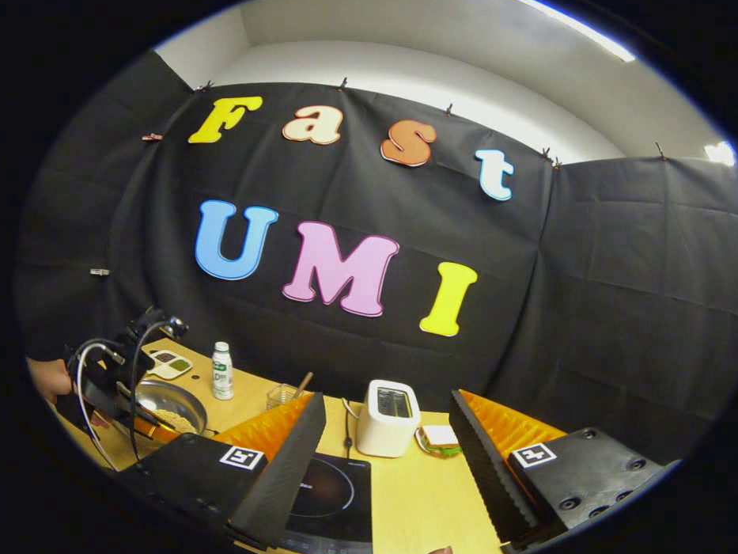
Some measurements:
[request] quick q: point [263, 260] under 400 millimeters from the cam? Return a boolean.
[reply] False
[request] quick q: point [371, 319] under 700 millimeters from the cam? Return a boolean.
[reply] False
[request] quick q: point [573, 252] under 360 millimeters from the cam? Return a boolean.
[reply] False
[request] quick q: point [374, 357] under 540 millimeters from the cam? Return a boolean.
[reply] False
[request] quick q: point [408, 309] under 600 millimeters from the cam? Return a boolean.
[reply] False
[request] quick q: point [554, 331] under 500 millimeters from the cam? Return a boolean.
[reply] False
